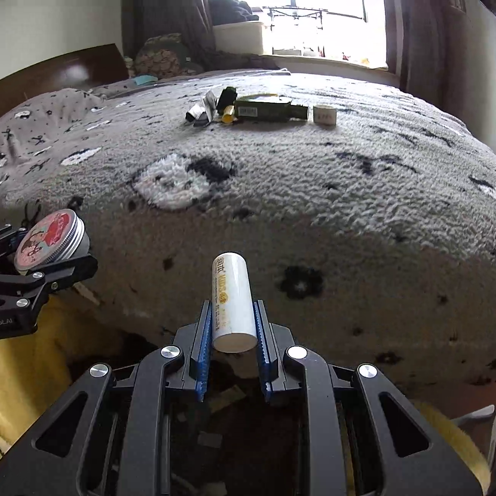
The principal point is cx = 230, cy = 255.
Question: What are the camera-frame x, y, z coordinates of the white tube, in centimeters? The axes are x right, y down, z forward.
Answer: (0.2, 3.3, 9.2)

